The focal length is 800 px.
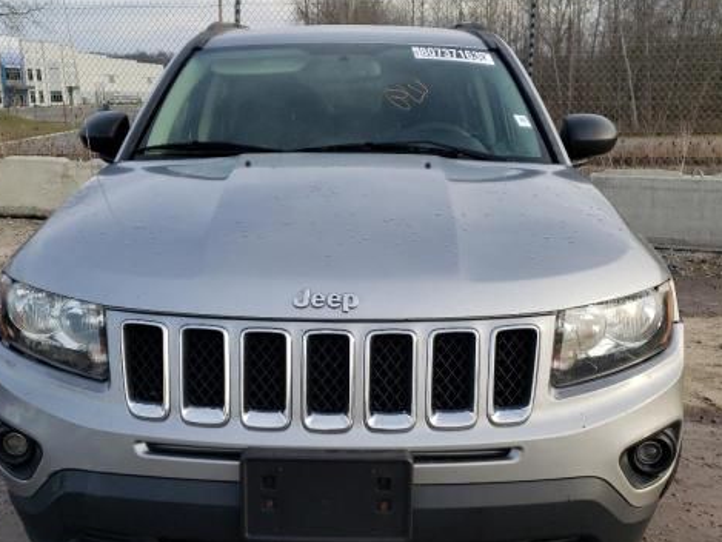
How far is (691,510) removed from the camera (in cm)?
305

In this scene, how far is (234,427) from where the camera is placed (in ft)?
6.01

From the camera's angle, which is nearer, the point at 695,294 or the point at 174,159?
the point at 174,159

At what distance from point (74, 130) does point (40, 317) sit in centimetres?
1163

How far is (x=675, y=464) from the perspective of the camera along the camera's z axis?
209cm

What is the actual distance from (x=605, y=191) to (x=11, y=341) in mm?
6337

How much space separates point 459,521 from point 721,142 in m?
8.91

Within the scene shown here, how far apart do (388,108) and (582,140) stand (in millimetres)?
827

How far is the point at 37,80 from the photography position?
17.7 metres

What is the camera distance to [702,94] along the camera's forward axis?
32.3ft

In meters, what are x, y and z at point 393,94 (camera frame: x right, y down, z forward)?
(0.13, -0.72, 3.31)

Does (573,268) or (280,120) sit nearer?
(573,268)

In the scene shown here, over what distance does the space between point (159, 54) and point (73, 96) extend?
6.37m

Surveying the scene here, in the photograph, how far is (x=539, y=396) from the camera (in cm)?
189

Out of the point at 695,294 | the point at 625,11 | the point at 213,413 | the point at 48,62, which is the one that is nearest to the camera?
the point at 213,413

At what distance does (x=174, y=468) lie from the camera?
6.00ft

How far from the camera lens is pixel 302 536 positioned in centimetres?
181

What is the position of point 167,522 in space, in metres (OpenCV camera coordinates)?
(-0.45, 0.59, 1.84)

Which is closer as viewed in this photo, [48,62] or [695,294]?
[695,294]

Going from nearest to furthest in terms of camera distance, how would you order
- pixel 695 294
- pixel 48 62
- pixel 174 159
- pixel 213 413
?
pixel 213 413, pixel 174 159, pixel 695 294, pixel 48 62

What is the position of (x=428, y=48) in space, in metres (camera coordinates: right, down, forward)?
(0.30, -0.97, 3.57)

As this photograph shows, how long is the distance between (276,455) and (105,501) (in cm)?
44

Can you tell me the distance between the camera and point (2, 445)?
79.9 inches
